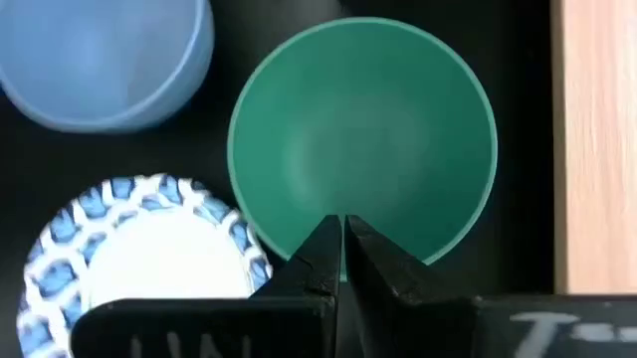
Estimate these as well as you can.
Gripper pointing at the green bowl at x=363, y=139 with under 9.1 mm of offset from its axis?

no

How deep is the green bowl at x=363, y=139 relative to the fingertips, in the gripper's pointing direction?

roughly 0.143 m

